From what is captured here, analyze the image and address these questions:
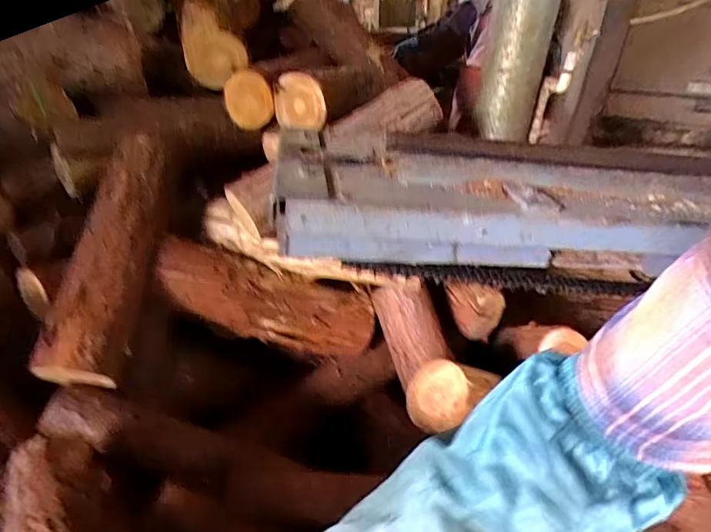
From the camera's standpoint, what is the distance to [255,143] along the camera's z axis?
1.27 meters

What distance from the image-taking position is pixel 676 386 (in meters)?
0.22

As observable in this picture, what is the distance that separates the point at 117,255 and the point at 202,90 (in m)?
0.63

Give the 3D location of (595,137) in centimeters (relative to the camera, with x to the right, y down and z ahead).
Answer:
(127.6, -68.6, 246.1)

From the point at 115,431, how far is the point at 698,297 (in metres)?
0.83

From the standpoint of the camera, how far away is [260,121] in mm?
1227

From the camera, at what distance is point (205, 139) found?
1201 mm

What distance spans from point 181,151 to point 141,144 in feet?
0.79

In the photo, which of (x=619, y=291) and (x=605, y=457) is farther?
(x=619, y=291)

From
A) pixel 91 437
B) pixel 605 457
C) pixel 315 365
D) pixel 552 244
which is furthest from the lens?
pixel 315 365

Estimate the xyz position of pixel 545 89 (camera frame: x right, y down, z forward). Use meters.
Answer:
(0.524, -0.488, 1.278)

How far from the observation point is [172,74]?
4.195ft

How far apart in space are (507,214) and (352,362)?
71.3 centimetres

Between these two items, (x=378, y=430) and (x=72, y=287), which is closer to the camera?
(x=72, y=287)

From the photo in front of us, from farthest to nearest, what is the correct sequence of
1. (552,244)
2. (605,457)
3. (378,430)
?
1. (378,430)
2. (552,244)
3. (605,457)

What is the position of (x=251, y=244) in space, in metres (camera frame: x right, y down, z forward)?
(-0.232, -0.049, 1.029)

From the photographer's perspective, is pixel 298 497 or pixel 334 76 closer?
pixel 298 497

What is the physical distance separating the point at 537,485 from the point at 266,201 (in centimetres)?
68.5

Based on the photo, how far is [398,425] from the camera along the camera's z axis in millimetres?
1048

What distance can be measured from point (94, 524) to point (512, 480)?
22.89 inches

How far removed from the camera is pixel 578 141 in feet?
8.11

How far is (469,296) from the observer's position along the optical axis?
1.16 m

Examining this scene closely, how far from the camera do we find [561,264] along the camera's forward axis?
0.71 metres
